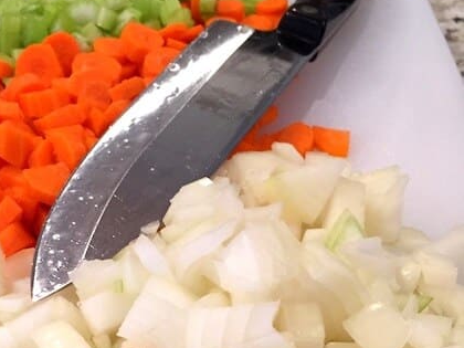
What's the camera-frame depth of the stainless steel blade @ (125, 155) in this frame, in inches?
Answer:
The depth is 20.4 inches.
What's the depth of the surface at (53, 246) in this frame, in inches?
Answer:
The depth is 19.5 inches.
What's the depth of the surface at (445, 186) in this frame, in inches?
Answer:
The depth is 21.4 inches.
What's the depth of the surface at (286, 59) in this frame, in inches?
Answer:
The depth is 22.0 inches.
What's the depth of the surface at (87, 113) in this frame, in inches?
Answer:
The depth is 21.8 inches.
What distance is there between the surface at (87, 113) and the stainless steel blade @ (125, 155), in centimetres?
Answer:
Best guess: 4.6 centimetres.
